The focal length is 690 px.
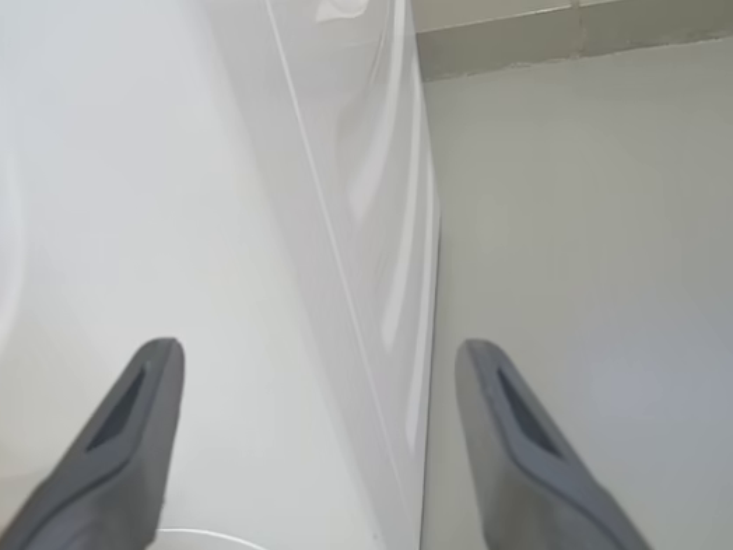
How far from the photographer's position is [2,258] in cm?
23.5

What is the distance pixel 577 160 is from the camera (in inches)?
28.15

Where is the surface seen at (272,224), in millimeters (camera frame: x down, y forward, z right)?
(-15, 202, -29)

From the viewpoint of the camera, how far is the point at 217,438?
28.4 centimetres

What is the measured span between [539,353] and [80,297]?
39.7 centimetres

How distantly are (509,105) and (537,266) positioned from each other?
27.7 cm

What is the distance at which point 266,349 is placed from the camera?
0.787 ft

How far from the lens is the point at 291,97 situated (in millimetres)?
218

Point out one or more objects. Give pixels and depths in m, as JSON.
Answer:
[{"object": "washing machine", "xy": [129, 167], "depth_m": 0.191}]

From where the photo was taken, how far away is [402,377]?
41.0 centimetres

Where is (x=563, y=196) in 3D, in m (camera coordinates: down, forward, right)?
(-0.077, 0.681, 0.187)

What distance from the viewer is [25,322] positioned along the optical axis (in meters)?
0.247

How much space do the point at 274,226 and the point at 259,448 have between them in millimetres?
122

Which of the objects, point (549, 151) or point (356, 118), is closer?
point (356, 118)

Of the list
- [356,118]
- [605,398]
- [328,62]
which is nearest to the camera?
[328,62]

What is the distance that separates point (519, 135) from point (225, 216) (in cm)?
62.0

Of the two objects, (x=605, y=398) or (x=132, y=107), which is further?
(x=605, y=398)

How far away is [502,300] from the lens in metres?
0.597
